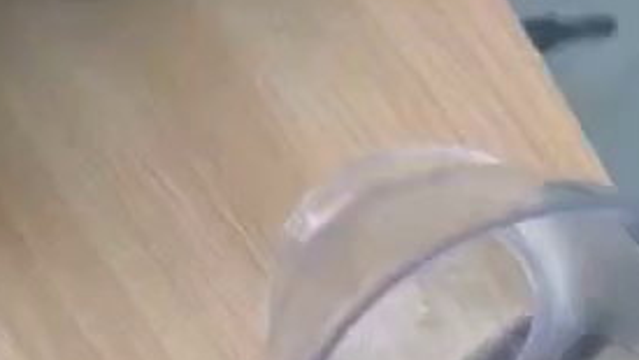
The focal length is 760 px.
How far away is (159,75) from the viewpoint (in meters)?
0.181

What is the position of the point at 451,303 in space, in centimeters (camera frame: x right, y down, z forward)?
(3.2, 3.1, 19.1)

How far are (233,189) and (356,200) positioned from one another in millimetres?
31

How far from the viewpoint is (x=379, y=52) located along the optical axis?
0.637 feet

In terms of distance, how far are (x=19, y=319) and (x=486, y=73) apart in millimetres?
133

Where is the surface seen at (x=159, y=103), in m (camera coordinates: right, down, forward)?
(-0.039, -0.018, 0.182)

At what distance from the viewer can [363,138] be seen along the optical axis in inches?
7.71

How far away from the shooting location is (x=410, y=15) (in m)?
0.195

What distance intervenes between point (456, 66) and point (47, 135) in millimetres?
102

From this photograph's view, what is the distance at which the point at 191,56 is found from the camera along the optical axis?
0.183 meters

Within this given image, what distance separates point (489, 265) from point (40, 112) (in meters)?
0.114

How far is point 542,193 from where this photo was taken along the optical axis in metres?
0.203

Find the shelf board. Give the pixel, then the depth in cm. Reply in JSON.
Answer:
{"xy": [142, 226], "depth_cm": 18.5}

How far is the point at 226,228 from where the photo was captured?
7.50 inches

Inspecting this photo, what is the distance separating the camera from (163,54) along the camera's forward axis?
0.594 ft
